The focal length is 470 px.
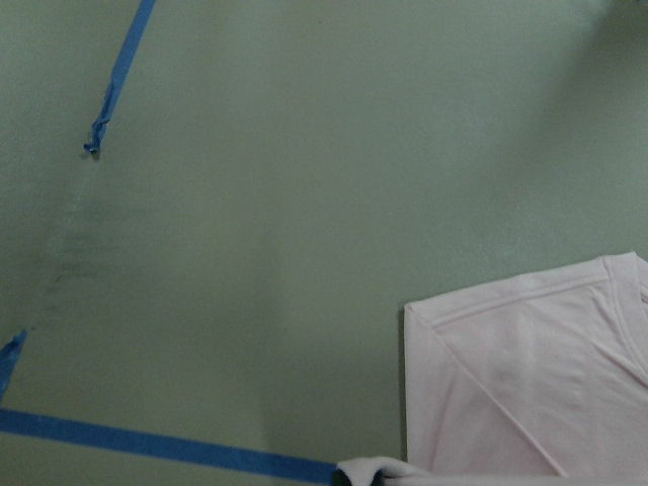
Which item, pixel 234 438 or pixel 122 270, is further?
pixel 122 270

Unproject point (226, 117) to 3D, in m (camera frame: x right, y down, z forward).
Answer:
(-0.063, -0.082, 0.302)

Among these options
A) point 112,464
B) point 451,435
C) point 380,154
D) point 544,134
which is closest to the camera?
point 112,464

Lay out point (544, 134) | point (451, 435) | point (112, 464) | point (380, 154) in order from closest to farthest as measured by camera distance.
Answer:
point (112, 464) → point (451, 435) → point (380, 154) → point (544, 134)

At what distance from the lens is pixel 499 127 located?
0.324m

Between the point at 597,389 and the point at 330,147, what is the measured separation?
0.212m

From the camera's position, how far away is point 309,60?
12.83 inches

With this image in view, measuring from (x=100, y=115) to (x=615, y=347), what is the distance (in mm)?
340

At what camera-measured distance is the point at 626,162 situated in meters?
0.326

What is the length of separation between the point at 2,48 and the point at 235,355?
0.826 ft

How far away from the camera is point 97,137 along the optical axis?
28.7 cm

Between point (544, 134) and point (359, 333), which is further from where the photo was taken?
point (544, 134)

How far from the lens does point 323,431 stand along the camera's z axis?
24.1 centimetres

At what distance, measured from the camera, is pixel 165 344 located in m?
0.248

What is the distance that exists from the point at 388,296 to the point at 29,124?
23.9cm

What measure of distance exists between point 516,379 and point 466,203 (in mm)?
110

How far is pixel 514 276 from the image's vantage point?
0.284 meters

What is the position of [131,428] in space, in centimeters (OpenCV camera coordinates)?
(-9.5, 9.0, 23.2)

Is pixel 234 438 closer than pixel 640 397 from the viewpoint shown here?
Yes

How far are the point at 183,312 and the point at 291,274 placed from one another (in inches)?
2.44

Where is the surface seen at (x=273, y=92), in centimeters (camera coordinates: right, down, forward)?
(-3.4, -10.2, 31.3)

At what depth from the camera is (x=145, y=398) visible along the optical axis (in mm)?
237

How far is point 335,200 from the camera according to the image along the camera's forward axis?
29.0cm
